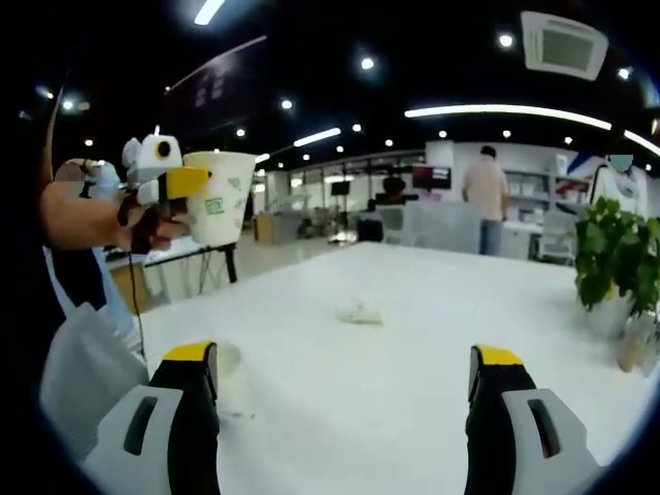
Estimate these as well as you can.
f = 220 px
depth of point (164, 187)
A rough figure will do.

14 cm

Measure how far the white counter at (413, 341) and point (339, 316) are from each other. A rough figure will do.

18 cm

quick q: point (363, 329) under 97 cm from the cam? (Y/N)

Y

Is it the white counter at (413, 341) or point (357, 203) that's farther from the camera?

point (357, 203)

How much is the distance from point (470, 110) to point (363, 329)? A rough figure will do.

395 cm

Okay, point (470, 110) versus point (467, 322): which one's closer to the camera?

point (467, 322)

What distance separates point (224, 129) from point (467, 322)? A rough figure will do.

88 cm

